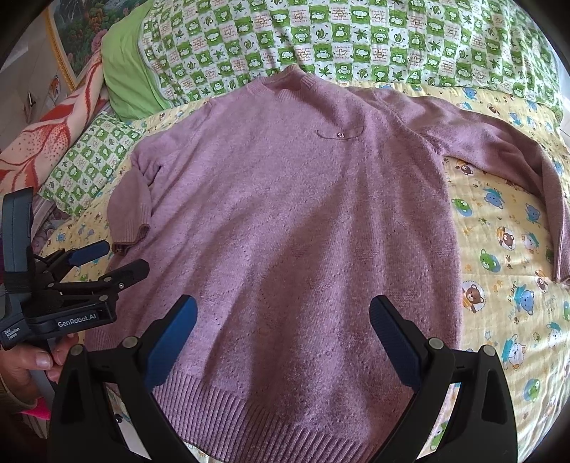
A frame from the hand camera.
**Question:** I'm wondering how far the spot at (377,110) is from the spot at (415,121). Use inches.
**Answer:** ~2.4 inches.

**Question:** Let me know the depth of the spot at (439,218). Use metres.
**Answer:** ~0.172 metres.

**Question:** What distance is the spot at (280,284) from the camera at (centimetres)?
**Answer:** ~19.7 centimetres.

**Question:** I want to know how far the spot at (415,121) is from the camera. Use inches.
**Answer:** ~9.7 inches.

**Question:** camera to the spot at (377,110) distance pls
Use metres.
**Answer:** ~0.273 metres.

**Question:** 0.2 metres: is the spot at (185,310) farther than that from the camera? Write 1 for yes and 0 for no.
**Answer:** 0

